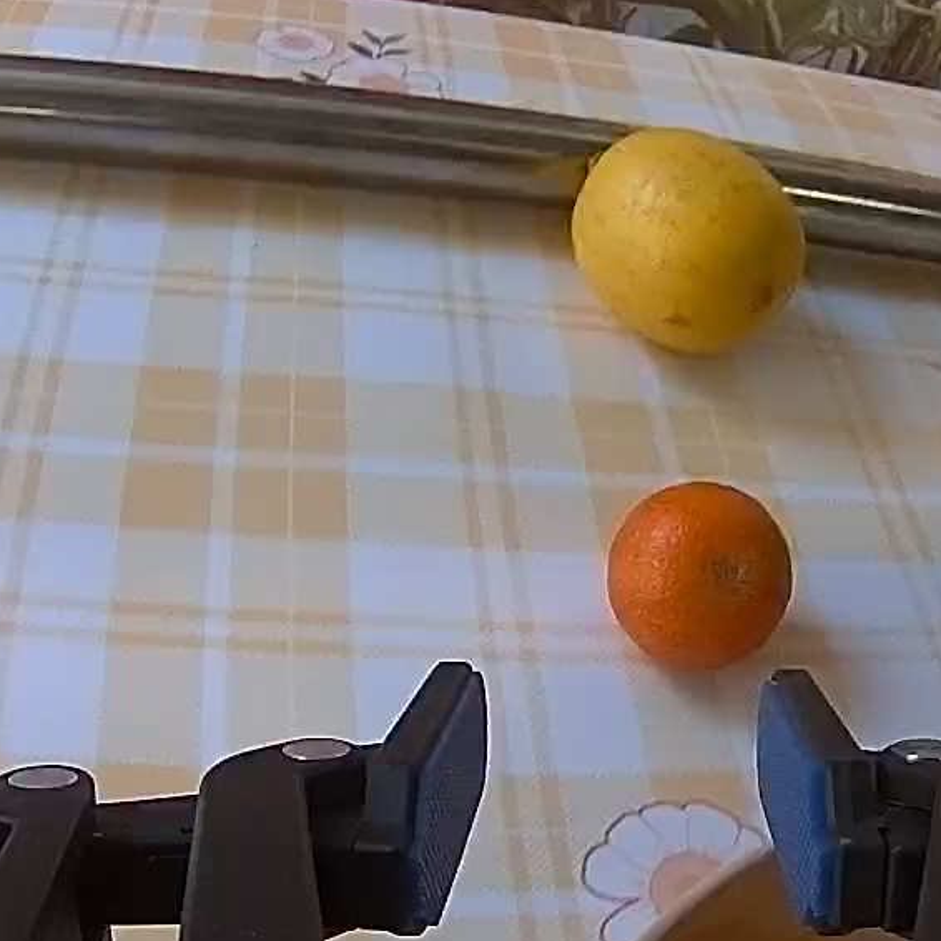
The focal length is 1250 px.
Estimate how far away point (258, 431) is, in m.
0.271
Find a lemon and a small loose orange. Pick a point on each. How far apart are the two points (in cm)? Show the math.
Lemon: pixel (687, 236), depth ≈ 29.8 cm
Small loose orange: pixel (699, 574), depth ≈ 24.3 cm
Difference in the image plane ≈ 7.3 cm
Depth difference = 29.8 - 24.3 = 5.5 cm
Distance = √(difference in the image plane² + depth difference²) = √(7.3² + 5.5²) = 9.1 cm
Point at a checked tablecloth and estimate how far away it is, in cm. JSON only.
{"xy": [140, 439], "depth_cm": 26.0}
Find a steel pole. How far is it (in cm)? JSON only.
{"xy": [306, 113], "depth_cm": 32.5}
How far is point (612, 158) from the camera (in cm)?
31.4
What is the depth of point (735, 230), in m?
0.299
